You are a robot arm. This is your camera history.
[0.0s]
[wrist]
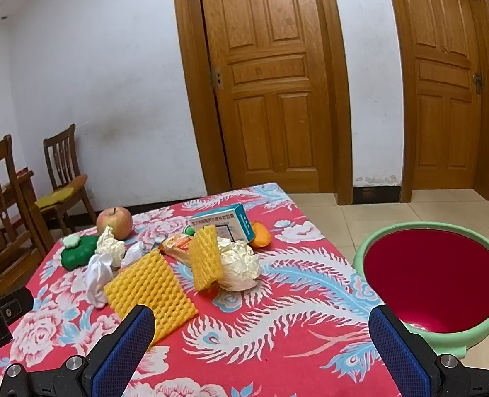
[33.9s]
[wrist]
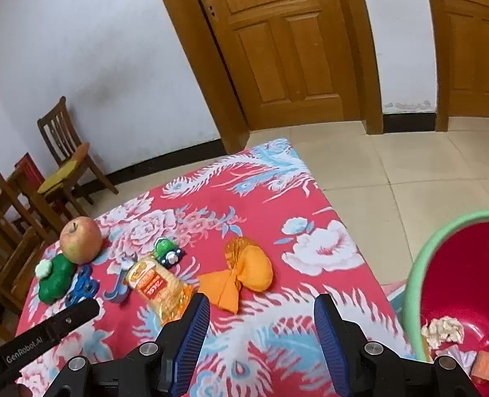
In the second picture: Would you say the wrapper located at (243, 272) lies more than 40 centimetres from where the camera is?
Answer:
Nope
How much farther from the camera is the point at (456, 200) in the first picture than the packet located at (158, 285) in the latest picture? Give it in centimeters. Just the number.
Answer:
121.2
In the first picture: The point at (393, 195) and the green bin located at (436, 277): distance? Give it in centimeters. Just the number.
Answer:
133.6
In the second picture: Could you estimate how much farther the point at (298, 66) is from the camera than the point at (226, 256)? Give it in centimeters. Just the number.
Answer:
118.4
